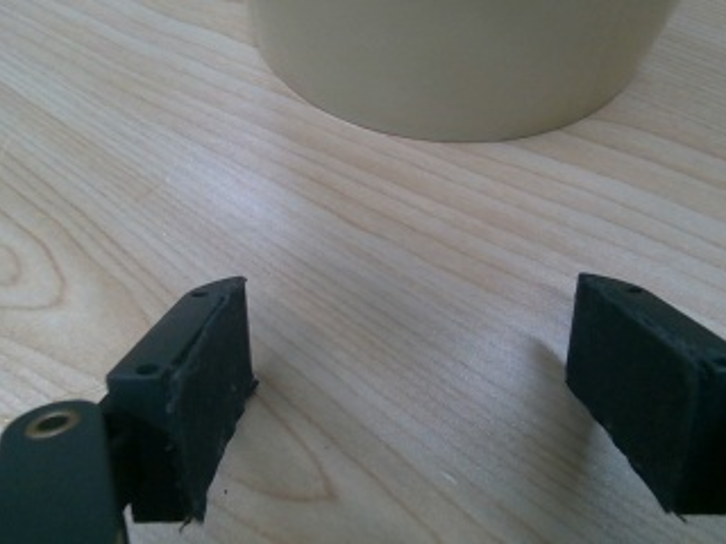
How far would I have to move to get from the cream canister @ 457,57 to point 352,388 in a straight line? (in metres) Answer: It's about 0.080 metres.
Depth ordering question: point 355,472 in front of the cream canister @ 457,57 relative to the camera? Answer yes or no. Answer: yes
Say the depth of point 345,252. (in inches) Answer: 4.8 inches or so.
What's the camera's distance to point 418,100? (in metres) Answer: The depth is 0.129 metres.
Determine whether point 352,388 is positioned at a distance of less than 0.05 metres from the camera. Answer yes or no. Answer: no
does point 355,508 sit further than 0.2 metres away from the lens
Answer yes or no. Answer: no
